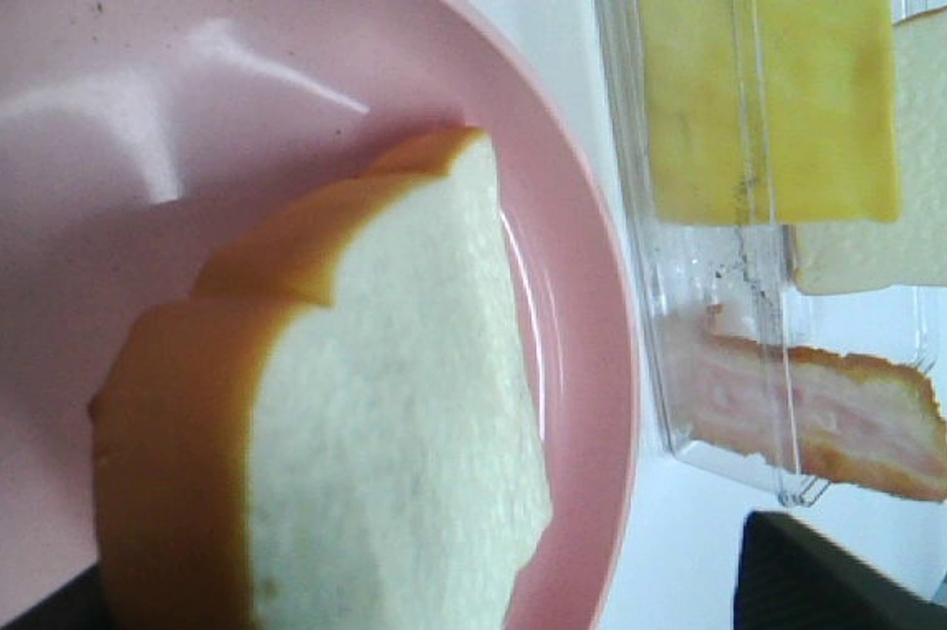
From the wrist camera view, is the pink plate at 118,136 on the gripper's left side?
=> yes
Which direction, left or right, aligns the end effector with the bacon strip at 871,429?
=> right
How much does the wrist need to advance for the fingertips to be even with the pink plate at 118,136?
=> 5.3 cm
